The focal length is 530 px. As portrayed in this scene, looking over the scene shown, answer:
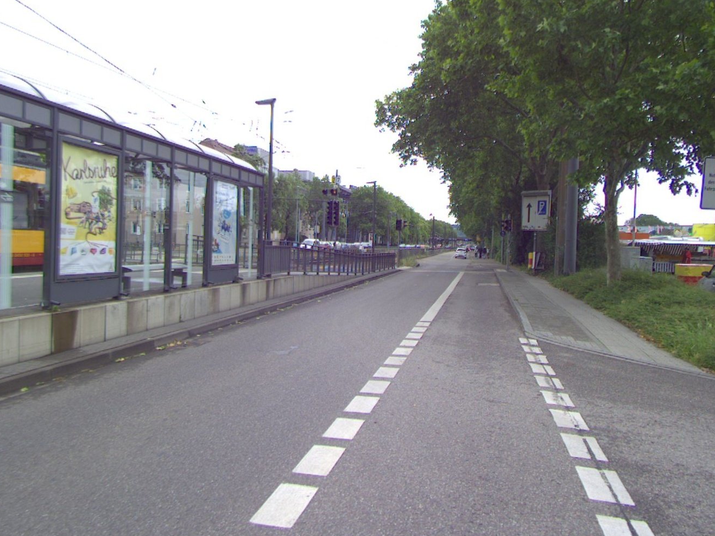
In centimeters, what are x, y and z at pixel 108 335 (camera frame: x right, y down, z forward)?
(-367, 96, 773)

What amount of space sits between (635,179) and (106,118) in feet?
55.0

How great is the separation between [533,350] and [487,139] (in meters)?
30.7

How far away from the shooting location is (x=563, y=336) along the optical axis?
9179 millimetres

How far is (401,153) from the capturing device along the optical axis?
3250 cm

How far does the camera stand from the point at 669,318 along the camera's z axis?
9469 millimetres

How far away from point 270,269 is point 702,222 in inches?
2719

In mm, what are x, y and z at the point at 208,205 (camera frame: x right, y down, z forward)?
(-3068, -1234, 10767)

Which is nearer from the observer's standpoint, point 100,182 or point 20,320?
point 20,320

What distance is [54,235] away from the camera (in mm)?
6786

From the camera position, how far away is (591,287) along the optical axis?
1488 cm

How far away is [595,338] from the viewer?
8.93m

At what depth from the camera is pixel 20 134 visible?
27.1 ft

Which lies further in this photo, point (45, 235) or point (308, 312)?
point (308, 312)

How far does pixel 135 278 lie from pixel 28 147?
3.19m

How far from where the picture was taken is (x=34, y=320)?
637 centimetres

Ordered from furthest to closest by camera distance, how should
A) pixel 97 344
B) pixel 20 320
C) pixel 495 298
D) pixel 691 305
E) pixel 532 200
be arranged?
pixel 532 200
pixel 495 298
pixel 691 305
pixel 97 344
pixel 20 320

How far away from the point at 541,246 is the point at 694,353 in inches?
895

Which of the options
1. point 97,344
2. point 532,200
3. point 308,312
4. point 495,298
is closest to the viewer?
point 97,344

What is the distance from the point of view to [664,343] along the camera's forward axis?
8.84m

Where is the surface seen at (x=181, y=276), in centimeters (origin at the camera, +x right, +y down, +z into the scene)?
(-348, 16, 1033)

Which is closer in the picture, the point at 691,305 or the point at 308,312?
the point at 691,305

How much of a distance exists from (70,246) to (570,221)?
20082mm
